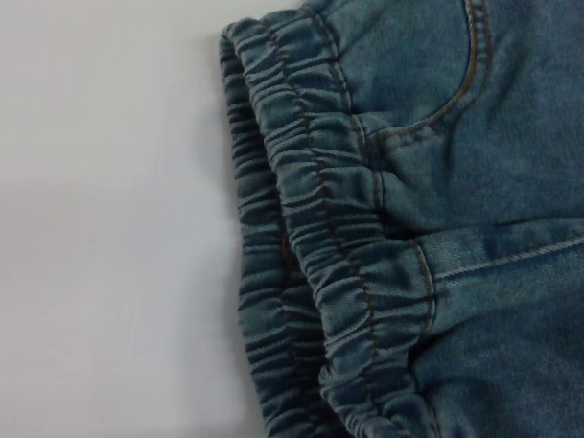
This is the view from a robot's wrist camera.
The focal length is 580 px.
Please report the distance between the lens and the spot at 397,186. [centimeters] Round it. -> The spot at 397,186 sits about 25 centimeters away.
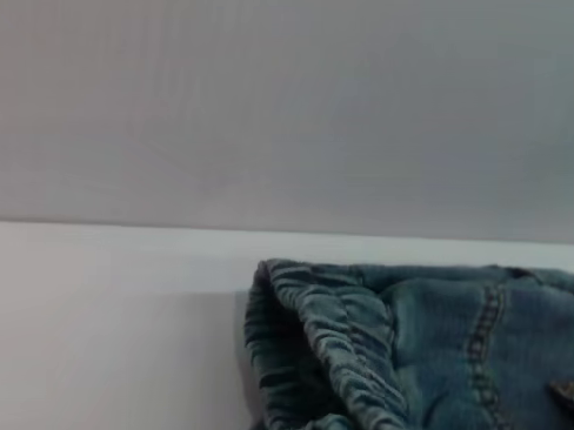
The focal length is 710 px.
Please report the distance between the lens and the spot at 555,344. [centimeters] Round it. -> The spot at 555,344 sits about 32 centimeters away.
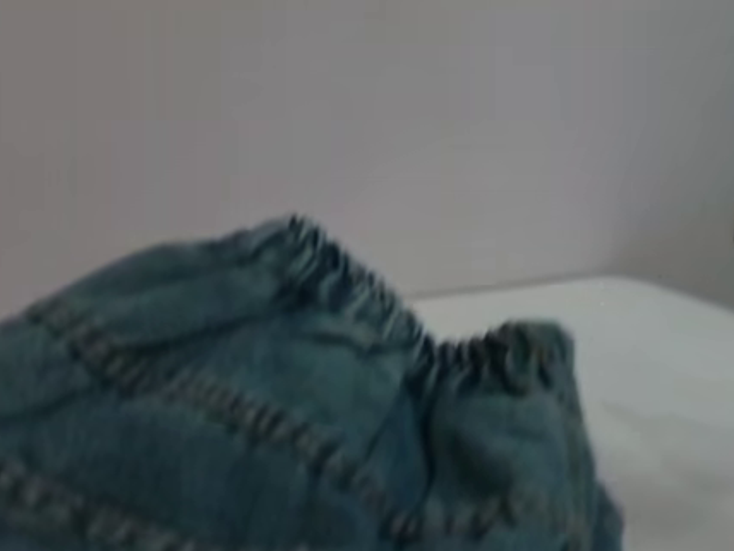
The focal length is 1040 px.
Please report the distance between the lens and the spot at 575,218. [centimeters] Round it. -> The spot at 575,218 sits about 71 centimeters away.
